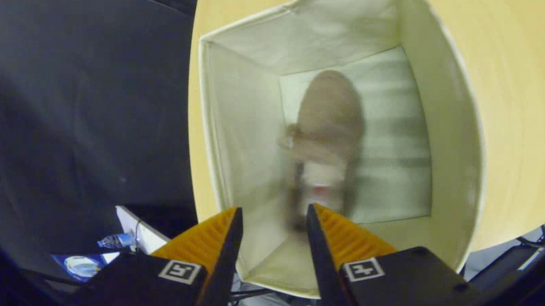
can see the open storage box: 1.
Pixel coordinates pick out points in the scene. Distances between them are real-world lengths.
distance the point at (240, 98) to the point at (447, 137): 20.5cm.
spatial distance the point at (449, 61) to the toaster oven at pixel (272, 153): No toaster oven in this image.
